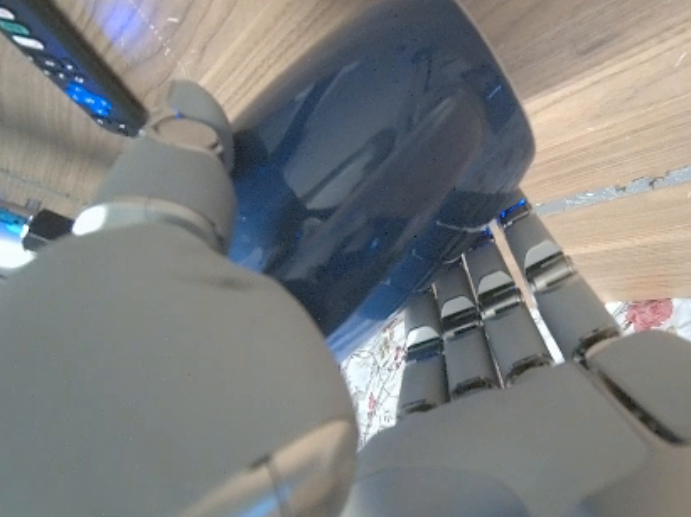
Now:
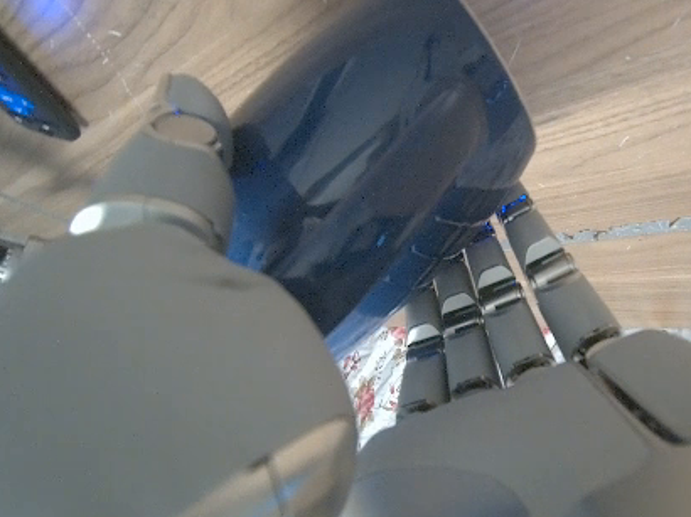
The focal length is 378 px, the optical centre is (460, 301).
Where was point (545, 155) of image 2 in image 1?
[590, 92]
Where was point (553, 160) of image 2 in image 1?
[600, 96]
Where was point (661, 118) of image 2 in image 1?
out of view
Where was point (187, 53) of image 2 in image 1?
[236, 29]
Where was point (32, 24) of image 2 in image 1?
[105, 23]
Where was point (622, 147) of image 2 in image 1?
[679, 67]
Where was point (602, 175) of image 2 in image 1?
[656, 108]
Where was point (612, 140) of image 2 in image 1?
[667, 61]
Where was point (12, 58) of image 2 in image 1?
[91, 60]
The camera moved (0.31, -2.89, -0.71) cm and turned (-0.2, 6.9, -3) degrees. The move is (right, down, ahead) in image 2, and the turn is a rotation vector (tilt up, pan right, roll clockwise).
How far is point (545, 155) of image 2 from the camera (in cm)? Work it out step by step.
In image 1: (590, 92)
Lens distortion: small, but non-square pixels can throw off triangulation
Depth by eye ≈ 25.4 cm
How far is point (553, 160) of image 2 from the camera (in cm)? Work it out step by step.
In image 1: (600, 96)
Lens distortion: small, but non-square pixels can throw off triangulation
Depth by eye ≈ 25.7 cm
